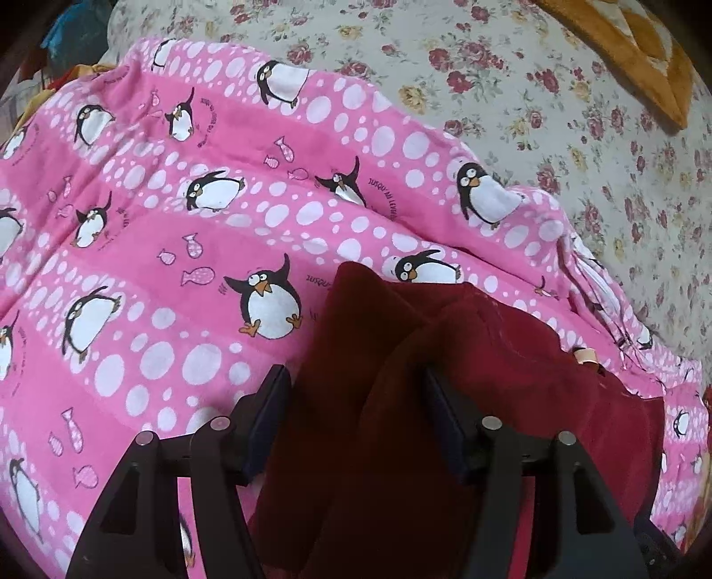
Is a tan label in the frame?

yep

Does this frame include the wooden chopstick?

nope

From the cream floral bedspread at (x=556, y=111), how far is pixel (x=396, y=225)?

Measured point to point, the cream floral bedspread at (x=556, y=111) and pixel (x=396, y=225) are 20.4 cm apart.

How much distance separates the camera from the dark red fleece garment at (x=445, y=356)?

The range from the camera to the dark red fleece garment at (x=445, y=356) is 12.0 cm.

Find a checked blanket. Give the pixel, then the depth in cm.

I don't see any checked blanket in this image.

